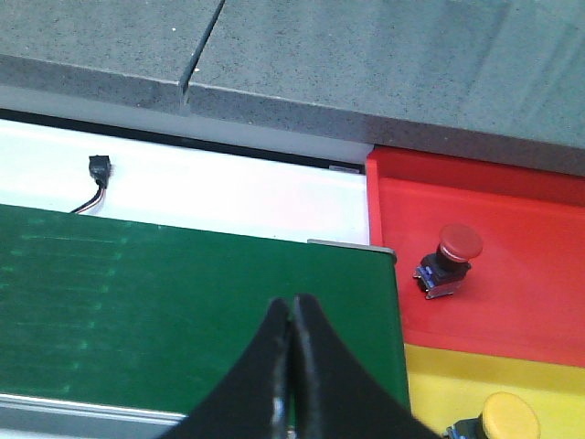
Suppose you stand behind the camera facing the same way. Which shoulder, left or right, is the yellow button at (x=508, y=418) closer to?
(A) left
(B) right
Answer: B
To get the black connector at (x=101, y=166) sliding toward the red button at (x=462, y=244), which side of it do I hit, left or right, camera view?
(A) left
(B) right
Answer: A
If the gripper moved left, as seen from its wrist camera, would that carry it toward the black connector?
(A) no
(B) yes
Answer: B
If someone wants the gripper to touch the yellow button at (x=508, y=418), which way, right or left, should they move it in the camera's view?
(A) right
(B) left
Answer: A
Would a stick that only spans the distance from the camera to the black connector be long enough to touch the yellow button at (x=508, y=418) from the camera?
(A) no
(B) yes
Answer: B
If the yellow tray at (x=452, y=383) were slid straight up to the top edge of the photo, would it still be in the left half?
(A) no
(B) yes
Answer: A
